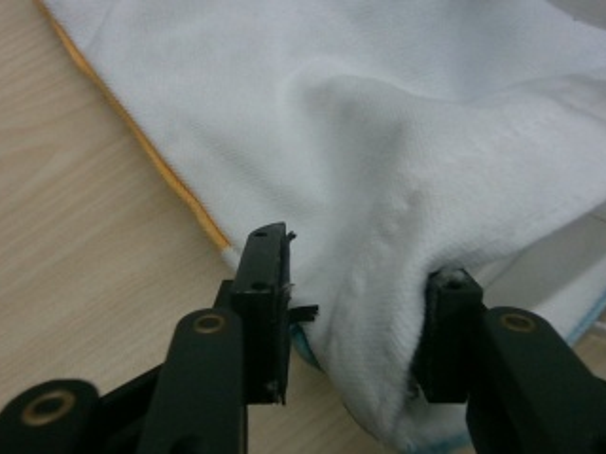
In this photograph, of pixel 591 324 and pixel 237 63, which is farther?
pixel 237 63

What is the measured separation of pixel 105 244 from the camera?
15.6 centimetres

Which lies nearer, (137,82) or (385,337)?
(385,337)

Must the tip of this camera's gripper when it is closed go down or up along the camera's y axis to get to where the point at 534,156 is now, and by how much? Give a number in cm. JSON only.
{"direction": "up", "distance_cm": 2.3}

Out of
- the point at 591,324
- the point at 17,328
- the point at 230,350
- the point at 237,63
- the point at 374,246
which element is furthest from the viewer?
the point at 237,63

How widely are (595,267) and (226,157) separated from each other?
0.13 m

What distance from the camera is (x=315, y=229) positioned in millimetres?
129

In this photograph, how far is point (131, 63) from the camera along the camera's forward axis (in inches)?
7.06

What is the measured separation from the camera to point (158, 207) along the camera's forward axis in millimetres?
160

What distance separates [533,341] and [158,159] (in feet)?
0.46

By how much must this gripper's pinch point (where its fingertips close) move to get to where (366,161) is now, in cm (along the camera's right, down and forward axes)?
(0.8, -2.6, 1.1)

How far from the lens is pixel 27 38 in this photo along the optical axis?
0.639ft

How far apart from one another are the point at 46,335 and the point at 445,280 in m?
0.14

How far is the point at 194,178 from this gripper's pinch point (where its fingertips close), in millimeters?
70

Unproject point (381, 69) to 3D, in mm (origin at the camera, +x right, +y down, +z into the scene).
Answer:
(33, -65, 169)

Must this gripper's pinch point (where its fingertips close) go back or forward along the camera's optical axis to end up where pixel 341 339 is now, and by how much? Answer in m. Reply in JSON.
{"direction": "back", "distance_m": 0.028}

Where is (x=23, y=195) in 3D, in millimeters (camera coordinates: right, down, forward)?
(-114, -13, 166)

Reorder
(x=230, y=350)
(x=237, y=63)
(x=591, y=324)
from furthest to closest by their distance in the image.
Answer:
(x=237, y=63) → (x=591, y=324) → (x=230, y=350)

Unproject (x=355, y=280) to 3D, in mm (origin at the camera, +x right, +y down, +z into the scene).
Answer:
(11, 11, 88)

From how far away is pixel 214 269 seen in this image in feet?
0.49

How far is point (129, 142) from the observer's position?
173 mm

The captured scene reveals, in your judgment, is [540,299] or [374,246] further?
[540,299]

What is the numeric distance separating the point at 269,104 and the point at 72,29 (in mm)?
108

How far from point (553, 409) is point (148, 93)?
0.17 metres

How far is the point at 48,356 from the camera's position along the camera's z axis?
0.14 m

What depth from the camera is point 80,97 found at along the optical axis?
0.18 metres
